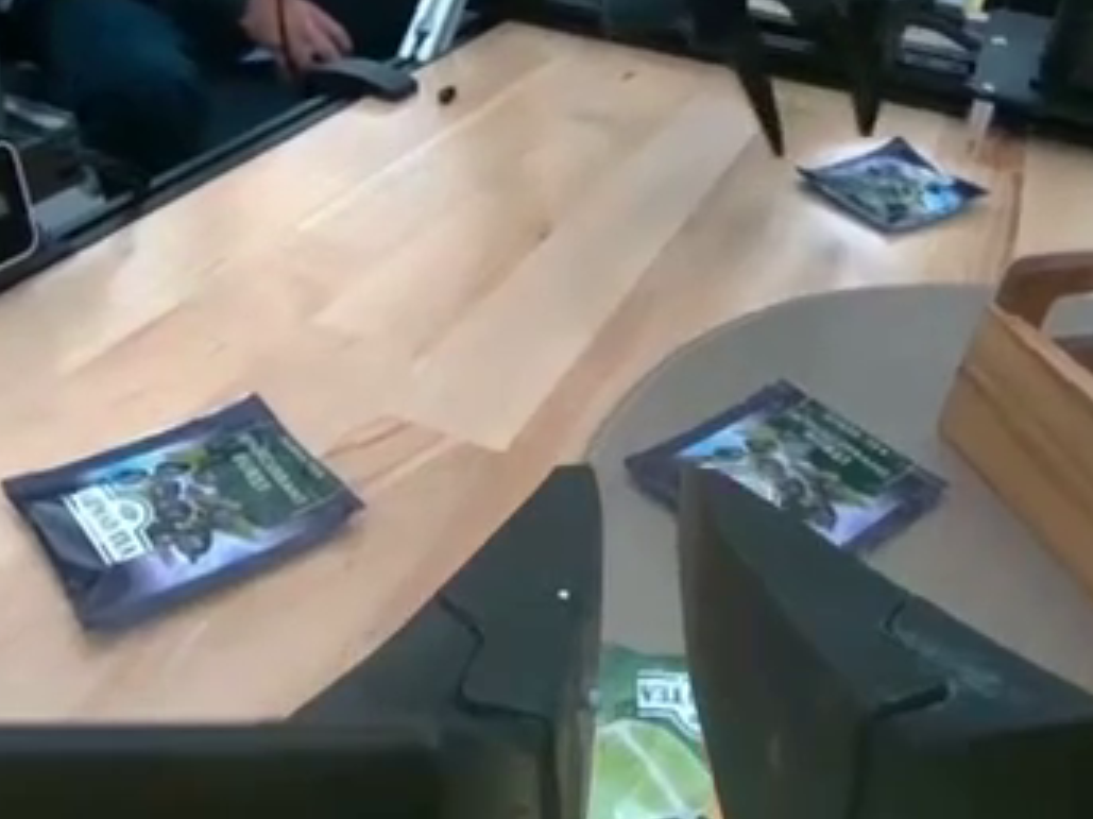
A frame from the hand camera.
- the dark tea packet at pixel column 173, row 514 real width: 72mm.
